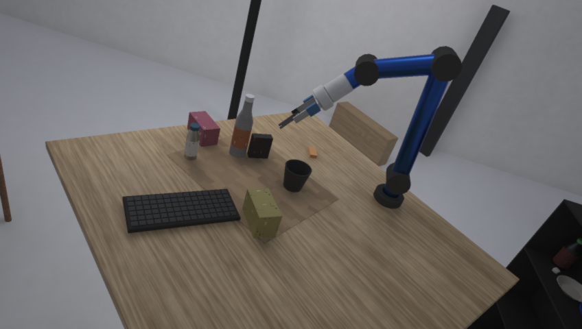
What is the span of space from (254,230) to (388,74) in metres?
0.628

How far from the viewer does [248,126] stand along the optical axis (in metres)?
1.320

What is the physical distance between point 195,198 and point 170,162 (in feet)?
0.670

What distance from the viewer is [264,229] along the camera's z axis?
3.543 ft

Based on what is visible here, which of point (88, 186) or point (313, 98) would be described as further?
point (313, 98)

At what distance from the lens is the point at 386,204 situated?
4.498 feet

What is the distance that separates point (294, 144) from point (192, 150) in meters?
0.449

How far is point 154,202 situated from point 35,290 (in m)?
1.059

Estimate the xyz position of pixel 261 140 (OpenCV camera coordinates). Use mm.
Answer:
(-105, -83, 1372)

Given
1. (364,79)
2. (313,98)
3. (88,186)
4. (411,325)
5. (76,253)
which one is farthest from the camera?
(76,253)

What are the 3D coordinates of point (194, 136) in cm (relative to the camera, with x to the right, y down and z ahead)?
(-30.9, -9.1, 125.2)

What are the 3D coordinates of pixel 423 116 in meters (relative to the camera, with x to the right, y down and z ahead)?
(0.408, -0.149, 1.205)

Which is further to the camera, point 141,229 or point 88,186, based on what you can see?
point 88,186

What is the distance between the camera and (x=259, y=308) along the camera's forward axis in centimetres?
91.1

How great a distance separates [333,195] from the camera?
135.2 centimetres

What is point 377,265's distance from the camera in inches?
44.54

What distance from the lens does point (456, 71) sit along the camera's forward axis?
1106mm

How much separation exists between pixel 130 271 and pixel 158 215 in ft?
0.588

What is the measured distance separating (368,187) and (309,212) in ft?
1.057

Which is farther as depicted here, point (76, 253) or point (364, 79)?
point (76, 253)

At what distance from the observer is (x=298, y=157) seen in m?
1.500

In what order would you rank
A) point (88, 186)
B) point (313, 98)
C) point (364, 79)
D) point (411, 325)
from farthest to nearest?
point (313, 98) → point (364, 79) → point (88, 186) → point (411, 325)

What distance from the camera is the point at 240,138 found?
1.339m
